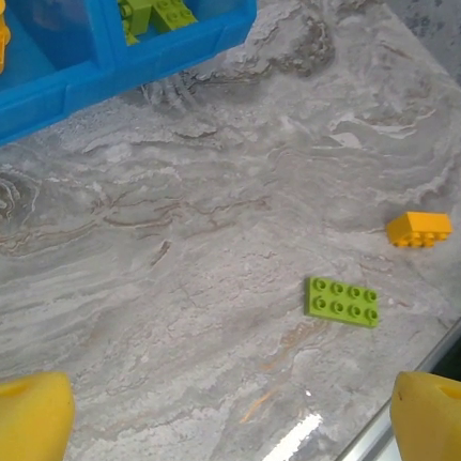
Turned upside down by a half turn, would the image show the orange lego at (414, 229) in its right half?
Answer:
No
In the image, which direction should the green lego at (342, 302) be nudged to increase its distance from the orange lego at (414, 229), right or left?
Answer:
Left
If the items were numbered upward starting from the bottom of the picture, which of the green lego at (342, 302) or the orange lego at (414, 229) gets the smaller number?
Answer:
The green lego
